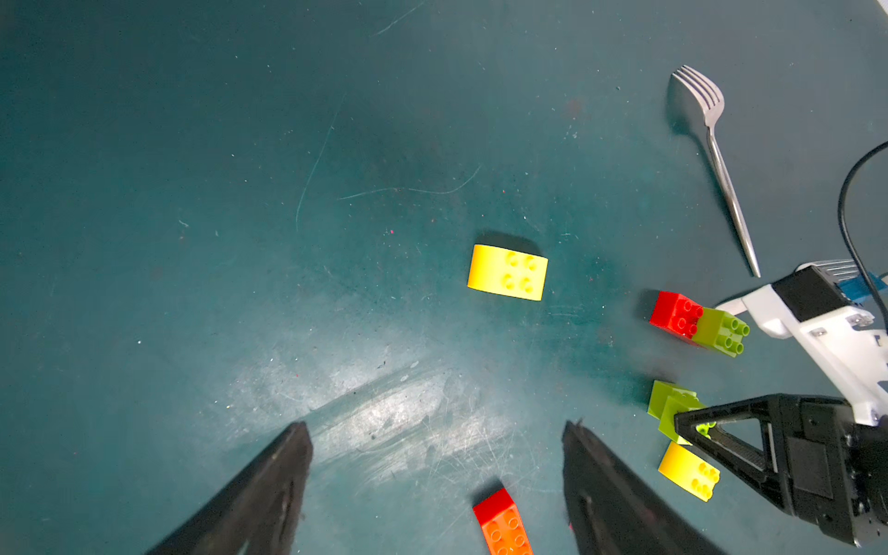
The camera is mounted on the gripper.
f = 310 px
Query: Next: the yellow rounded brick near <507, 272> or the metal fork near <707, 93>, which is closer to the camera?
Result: The yellow rounded brick, I think.
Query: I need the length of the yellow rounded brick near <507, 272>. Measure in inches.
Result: I'd guess 2.3 in.
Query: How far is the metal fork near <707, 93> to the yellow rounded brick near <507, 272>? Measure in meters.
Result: approx 0.250 m
